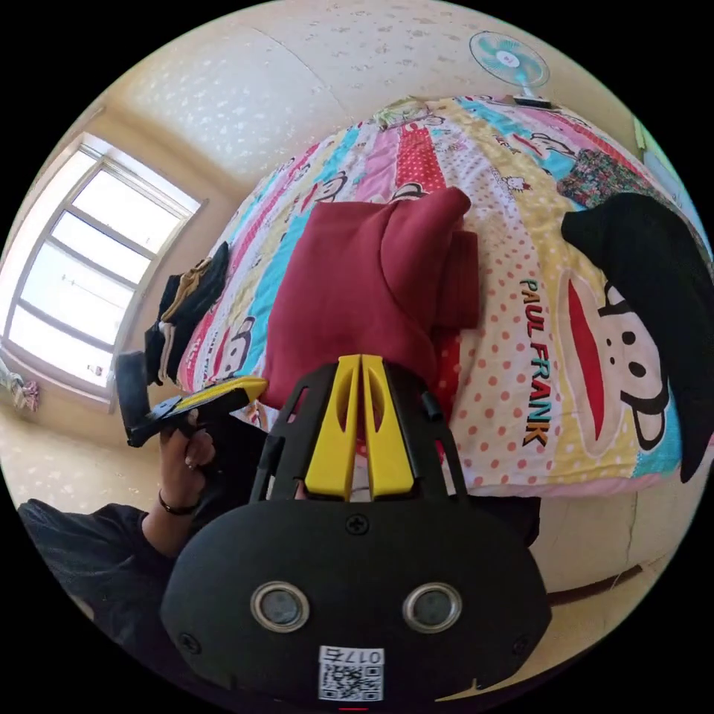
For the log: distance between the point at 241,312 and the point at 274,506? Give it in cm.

Roughly 57.3 centimeters.

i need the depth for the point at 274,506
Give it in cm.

Roughly 4.7 centimeters.

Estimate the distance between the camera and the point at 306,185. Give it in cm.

Roughly 67.0 centimeters.

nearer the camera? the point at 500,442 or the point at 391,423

The point at 391,423.

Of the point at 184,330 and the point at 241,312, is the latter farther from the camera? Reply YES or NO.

NO.

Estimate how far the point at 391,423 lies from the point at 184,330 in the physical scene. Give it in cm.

Roughly 101.7 centimeters.

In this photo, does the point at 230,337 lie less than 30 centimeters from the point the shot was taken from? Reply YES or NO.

NO.

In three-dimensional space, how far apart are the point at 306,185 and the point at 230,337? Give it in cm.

Roughly 71.0 centimeters.

